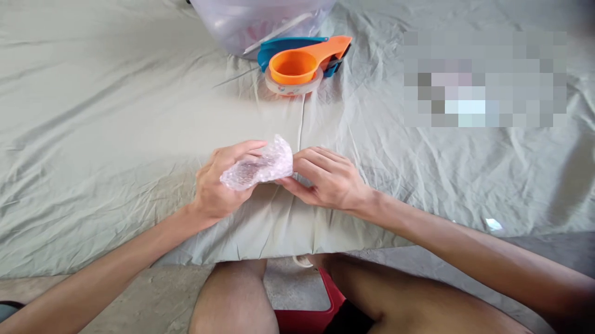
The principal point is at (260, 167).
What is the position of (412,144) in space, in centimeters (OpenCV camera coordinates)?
(26.7, -5.4, 25.7)

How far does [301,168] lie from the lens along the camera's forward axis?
0.151 metres

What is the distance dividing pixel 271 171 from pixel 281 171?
11 millimetres

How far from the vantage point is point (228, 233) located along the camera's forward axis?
0.223 meters

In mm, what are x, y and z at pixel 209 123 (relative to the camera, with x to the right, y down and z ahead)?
(-96, -109, 273)

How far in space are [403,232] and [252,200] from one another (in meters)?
0.198

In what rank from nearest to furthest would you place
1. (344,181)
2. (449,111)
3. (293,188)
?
1. (344,181)
2. (293,188)
3. (449,111)

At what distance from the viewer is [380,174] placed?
9.58 inches

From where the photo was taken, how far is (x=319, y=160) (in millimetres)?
151

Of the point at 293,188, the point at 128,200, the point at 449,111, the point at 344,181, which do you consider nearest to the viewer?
the point at 344,181

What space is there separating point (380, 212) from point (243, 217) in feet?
0.600

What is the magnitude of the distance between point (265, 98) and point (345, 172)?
244 millimetres

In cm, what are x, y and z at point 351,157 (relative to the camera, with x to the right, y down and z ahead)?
(15.6, -2.4, 25.1)

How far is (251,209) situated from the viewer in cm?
23.0

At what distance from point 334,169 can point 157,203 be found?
271 mm

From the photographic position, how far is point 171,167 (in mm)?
252

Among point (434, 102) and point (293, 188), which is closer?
point (293, 188)

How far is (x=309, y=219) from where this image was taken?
227 mm

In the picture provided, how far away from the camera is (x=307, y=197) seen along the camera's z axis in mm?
169

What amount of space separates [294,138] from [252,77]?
0.195 m

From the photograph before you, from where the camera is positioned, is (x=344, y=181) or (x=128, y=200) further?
(x=128, y=200)

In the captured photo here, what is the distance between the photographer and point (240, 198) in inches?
6.89
